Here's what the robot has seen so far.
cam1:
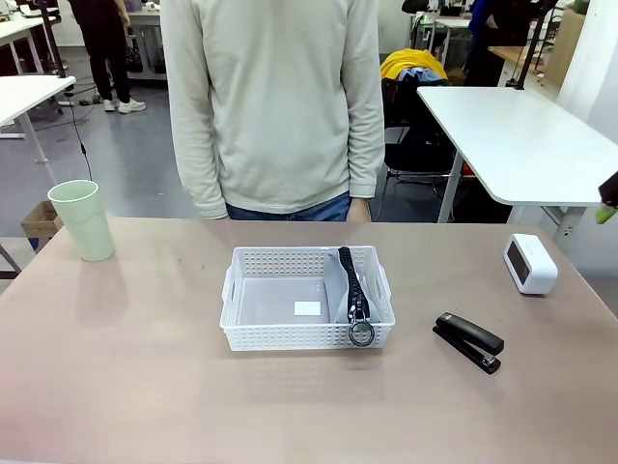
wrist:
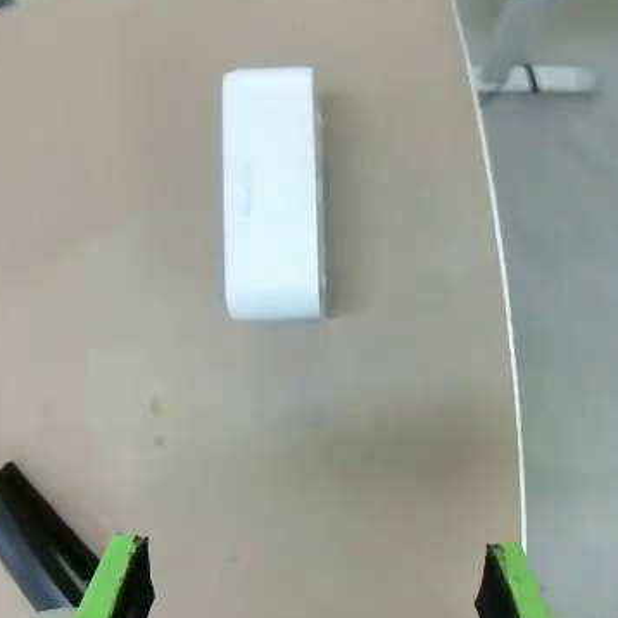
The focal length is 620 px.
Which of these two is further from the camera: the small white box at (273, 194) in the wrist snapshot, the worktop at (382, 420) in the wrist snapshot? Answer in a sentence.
The worktop is farther.
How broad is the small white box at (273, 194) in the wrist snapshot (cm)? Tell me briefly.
Something like 5.0 centimeters.
